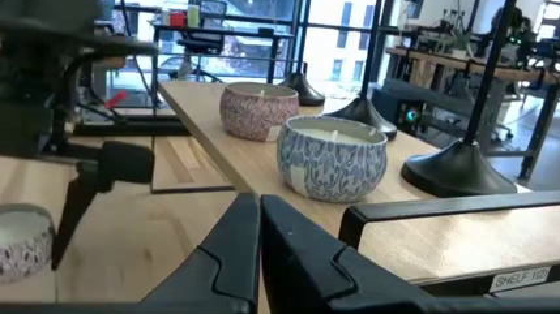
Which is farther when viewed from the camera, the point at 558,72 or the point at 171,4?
the point at 171,4

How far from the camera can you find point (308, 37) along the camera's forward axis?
4893mm

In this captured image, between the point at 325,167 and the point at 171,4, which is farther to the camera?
the point at 171,4

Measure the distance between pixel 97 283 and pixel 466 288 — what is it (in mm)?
295

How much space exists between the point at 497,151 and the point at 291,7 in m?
2.506

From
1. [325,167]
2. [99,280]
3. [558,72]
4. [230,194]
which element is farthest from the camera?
[558,72]

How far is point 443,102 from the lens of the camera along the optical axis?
3.463m

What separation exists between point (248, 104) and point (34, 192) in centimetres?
33.2

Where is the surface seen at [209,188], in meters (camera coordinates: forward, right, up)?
(0.575, -0.097, -0.043)

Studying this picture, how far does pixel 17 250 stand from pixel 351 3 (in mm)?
5058

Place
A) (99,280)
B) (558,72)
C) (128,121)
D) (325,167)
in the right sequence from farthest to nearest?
(558,72) > (128,121) > (99,280) > (325,167)

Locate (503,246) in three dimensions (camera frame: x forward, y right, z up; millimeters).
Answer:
(226, 109, -44)

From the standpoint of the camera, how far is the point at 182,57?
13.116 feet

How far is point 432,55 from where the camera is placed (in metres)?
3.375

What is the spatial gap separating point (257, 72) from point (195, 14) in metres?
0.960

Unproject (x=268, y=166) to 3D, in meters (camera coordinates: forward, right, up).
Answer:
(0.281, -0.009, -0.006)

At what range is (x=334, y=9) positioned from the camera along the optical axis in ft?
15.954

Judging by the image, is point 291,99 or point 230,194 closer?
point 291,99

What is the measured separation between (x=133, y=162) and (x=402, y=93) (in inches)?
137.05

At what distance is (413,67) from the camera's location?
12.039ft

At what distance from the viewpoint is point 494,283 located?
20.3 centimetres

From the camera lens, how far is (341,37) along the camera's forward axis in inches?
195.69

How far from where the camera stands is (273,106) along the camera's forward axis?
1.032 ft
